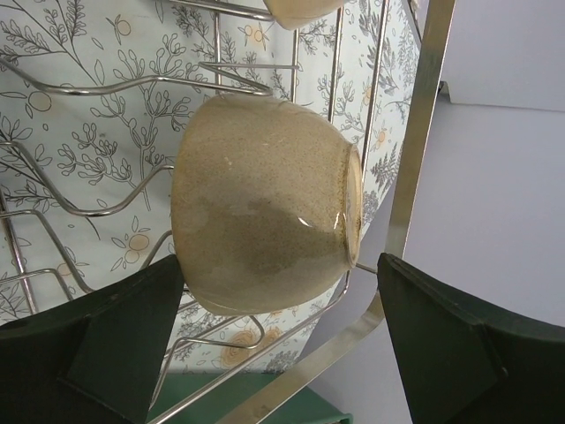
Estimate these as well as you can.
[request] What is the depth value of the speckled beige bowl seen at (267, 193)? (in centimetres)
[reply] Maybe 11.8 cm.
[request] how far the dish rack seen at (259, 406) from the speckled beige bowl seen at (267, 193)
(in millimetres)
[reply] Estimated: 119 mm.
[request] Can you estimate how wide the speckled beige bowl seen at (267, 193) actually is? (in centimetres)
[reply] Something like 7.3 cm.
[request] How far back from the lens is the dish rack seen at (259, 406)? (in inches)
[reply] 6.9 in from the camera.
